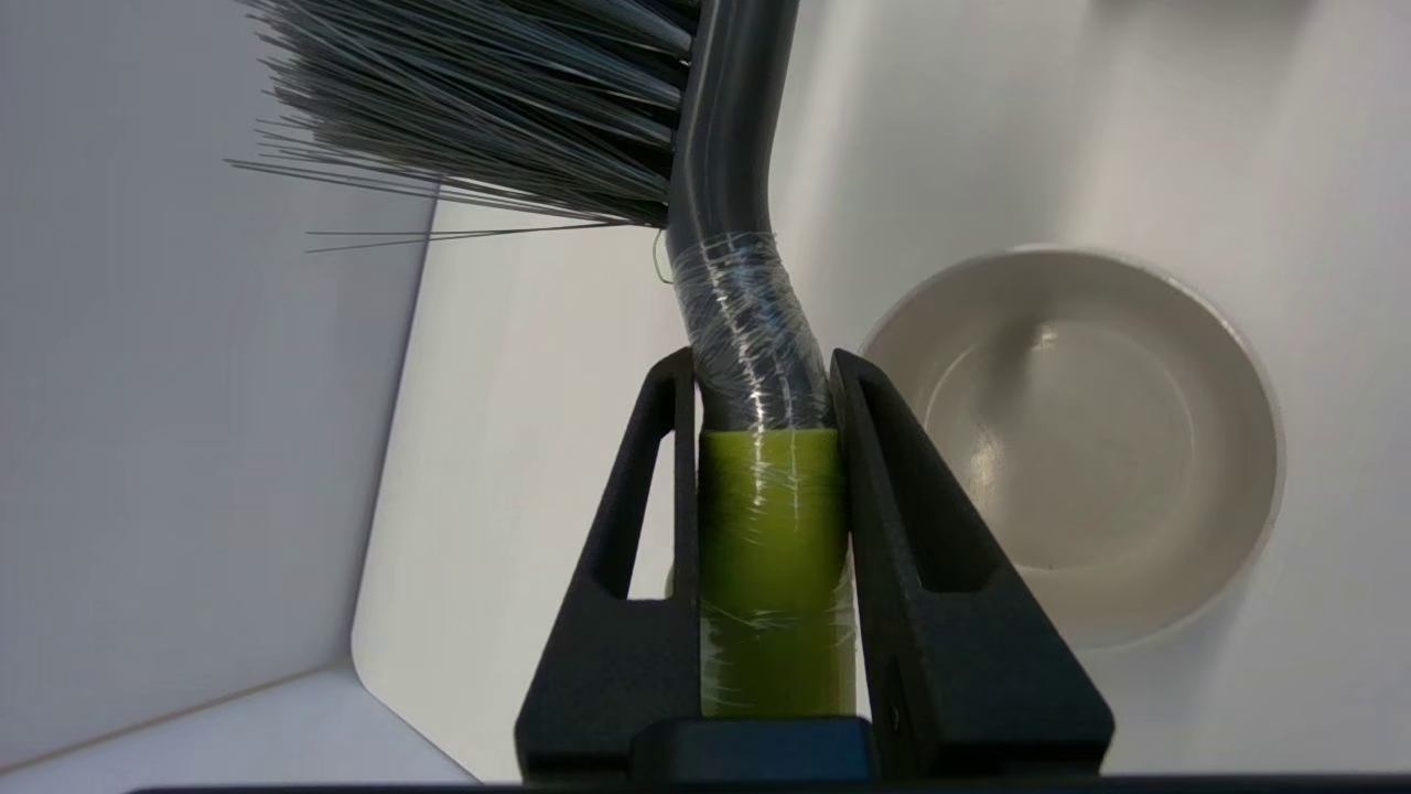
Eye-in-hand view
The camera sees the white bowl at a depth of 9.1 in.
